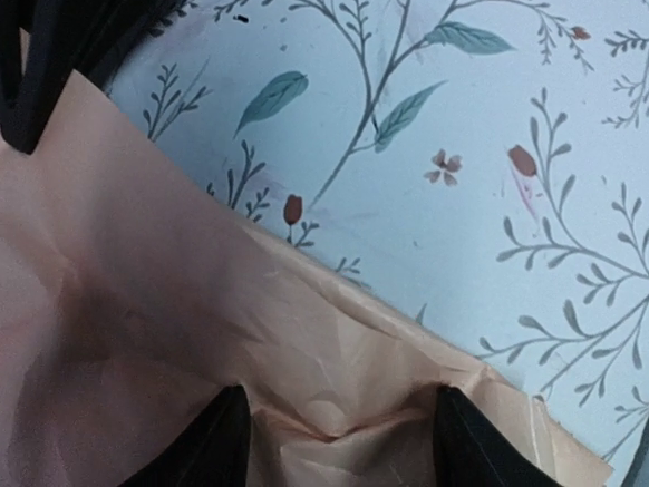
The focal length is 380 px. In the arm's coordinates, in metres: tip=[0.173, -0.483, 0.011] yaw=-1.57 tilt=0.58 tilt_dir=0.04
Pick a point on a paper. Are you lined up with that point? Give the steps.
Paper: at (138, 298)
Going straight down, the gripper lands at: (341, 404)
Gap right in the picture: about -0.061 m
Gap up in the picture: about 0.028 m
Picture right, in the arm's axes = (cos(yaw), sin(yaw)) = (cos(-1.57), sin(-1.57)) = (0.001, -1.000)
Picture up, in the arm's axes = (-sin(yaw), cos(yaw)) = (1.000, 0.001)
Move = gap right * picture right + gap up * picture up = -0.061 * (0.001, -1.000) + 0.028 * (1.000, 0.001) = (0.028, 0.061) m
Goal = tip + move = (0.173, -0.483) + (0.028, 0.061) = (0.201, -0.422) m
Length of the move = sqrt(0.028^2 + 0.061^2) = 0.067 m
Lined up (within 0.02 m)? 0.067 >= 0.02, so no
